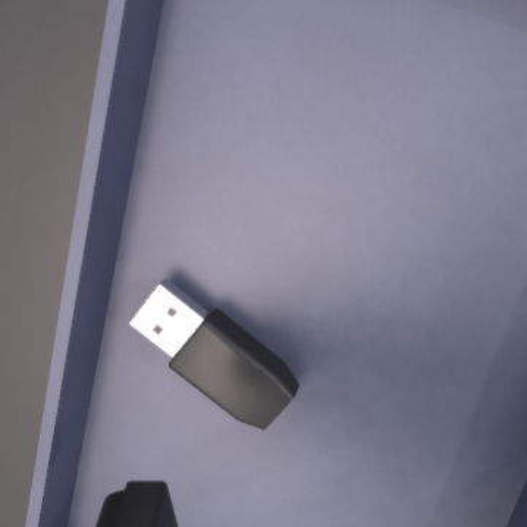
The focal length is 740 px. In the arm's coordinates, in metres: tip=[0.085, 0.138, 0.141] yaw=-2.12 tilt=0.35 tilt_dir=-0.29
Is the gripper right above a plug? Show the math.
Plug: at (217, 355)
Going straight down, the gripper lands at: (381, 393)
Offset right in the picture: about -0.034 m
Offset up in the picture: about 0.011 m
Picture right, in the arm's axes = (cos(yaw), sin(yaw)) = (cos(-2.12), sin(-2.12)) = (-0.522, -0.853)
Picture up, in the arm's axes = (-sin(yaw), cos(yaw)) = (0.853, -0.522)
Move = offset right * picture right + offset up * picture up = -0.034 * (-0.522, -0.853) + 0.011 * (0.853, -0.522) = (0.027, 0.023) m
Target = tip + move = (0.085, 0.138) + (0.027, 0.023) = (0.112, 0.161) m
Length of the move = sqrt(0.027^2 + 0.023^2) = 0.035 m
Lined up (within 0.02 m)? 0.035 >= 0.02, so no
